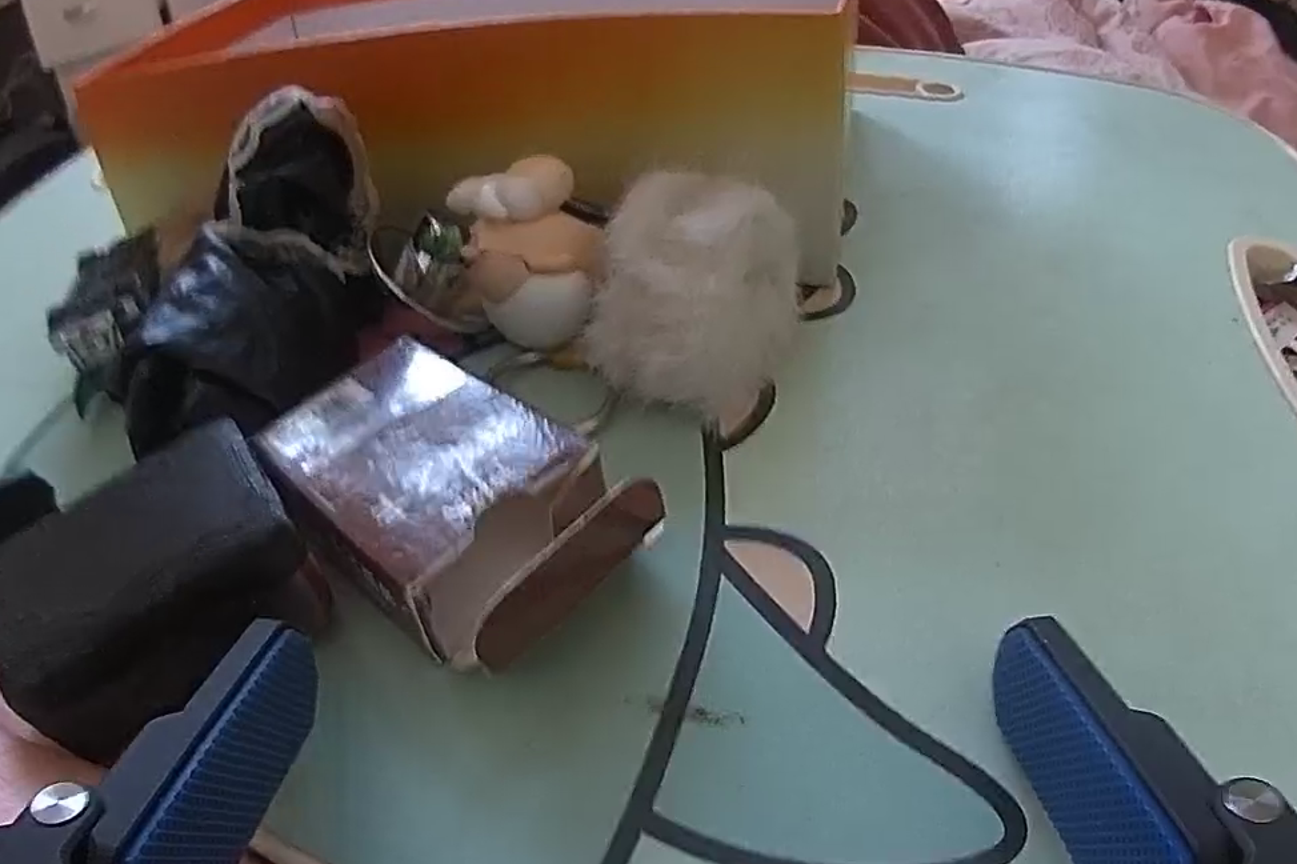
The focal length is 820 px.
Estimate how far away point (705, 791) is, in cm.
11.4
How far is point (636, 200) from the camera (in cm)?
17.8
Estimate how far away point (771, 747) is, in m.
0.119
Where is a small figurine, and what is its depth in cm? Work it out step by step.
Location: (531, 258)
Opposite edges: (506, 172), (564, 343)
Apparent span = sqrt((564 - 506)^2 + (343 - 172)^2) = 181 px
Physical span: about 4.2 cm
Depth = focal length * physical span / apparent span = 820 * 4.2 / 181 = 19.0 cm
